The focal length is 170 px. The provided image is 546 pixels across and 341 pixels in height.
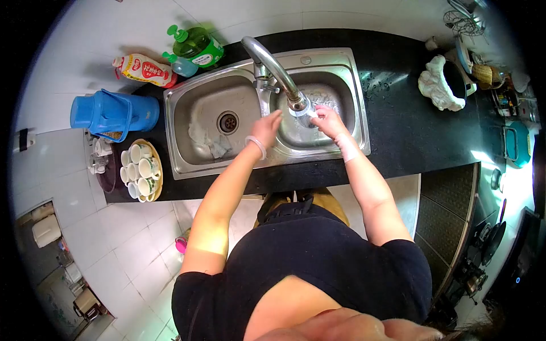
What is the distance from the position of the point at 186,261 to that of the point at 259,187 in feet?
1.26

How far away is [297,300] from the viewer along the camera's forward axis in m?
0.17

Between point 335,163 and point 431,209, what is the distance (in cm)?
125.1

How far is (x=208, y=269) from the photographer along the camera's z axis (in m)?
0.22

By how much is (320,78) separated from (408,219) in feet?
5.00

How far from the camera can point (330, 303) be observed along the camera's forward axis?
6.17 inches

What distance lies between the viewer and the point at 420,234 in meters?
1.17

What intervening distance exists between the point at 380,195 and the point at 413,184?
1284 millimetres

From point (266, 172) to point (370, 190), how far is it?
1.107ft

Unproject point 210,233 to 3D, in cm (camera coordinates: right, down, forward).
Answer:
(-12.9, 11.2, 29.4)

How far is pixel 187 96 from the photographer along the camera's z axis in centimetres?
64.3

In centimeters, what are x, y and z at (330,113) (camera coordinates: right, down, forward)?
(13.0, -15.1, 41.2)

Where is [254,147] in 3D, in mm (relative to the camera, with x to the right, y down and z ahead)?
(-58, -62, 413)

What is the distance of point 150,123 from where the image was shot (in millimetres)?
573

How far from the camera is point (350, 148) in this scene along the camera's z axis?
0.38 meters

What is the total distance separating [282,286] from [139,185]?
2.449 ft

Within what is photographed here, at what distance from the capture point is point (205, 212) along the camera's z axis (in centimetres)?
32.5

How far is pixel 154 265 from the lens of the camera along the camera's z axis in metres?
1.10
